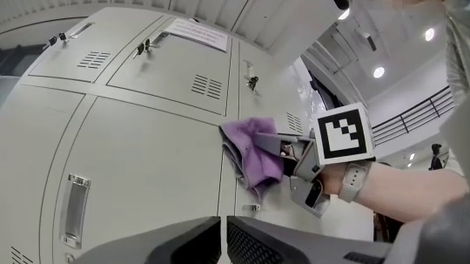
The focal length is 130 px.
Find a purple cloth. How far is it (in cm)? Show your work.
Pixel: (258, 168)
Edge pixels: (245, 119), (262, 198)
Size in the image = sqrt((262 - 245)^2 + (198 - 119)^2) = 81 px
Physical size ≈ 15.9 cm
Depth = focal length * physical size / size in the image = 130 * 15.9 / 81 = 25.5 cm
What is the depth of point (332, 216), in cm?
31.1
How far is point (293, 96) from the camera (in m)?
0.462
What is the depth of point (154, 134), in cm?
20.9
